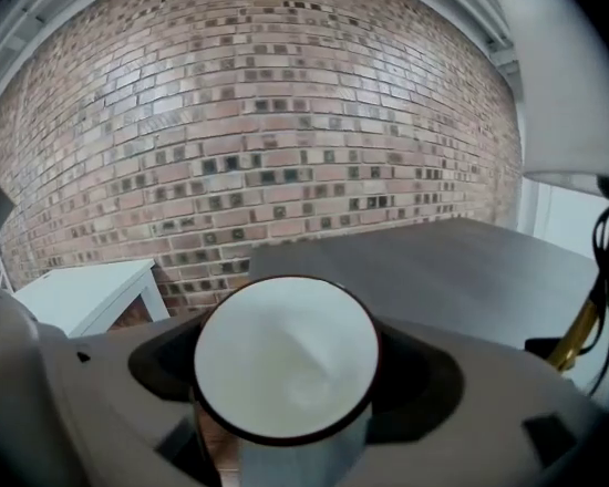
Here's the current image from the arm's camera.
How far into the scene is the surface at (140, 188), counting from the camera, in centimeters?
about 39.8 centimeters

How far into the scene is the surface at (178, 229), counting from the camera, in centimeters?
about 48.2 centimeters

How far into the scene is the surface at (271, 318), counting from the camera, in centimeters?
about 9.4 centimeters

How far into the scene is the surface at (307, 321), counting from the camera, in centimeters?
about 9.3 centimeters

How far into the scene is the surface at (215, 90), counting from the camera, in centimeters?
about 37.0 centimeters

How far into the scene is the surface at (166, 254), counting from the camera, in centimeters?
about 49.3 centimeters

